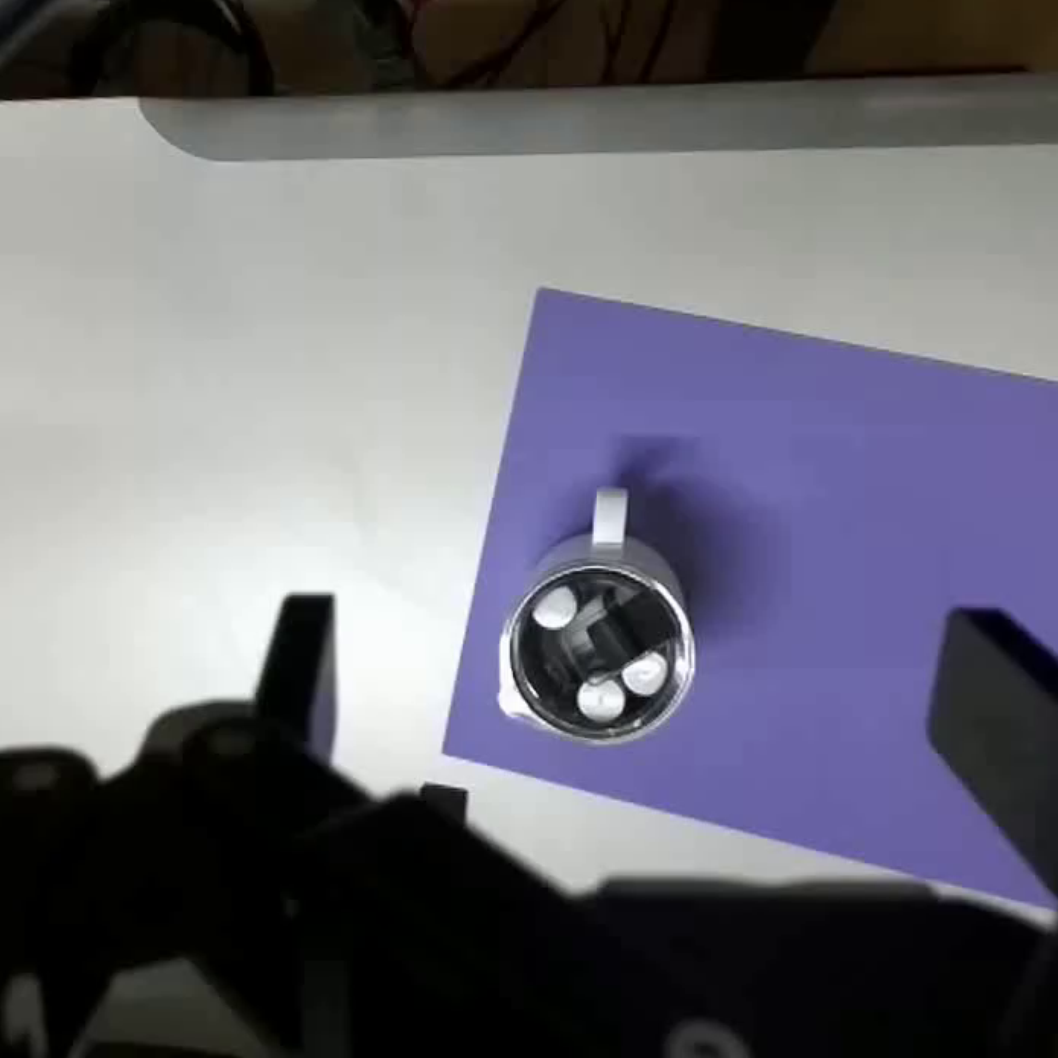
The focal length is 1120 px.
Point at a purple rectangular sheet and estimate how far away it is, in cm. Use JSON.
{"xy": [876, 489], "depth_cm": 56.2}
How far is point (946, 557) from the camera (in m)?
0.560
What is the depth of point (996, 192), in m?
0.535
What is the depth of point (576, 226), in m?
0.571
